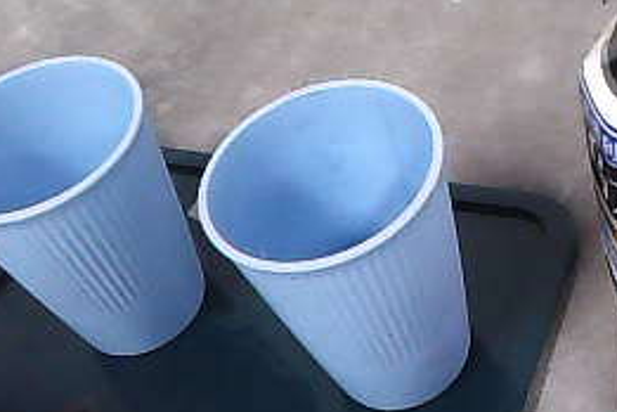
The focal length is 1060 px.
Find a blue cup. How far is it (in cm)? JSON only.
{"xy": [43, 164], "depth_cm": 42.6}
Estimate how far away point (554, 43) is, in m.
0.517
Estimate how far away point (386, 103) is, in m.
0.363
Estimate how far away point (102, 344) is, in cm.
43.6
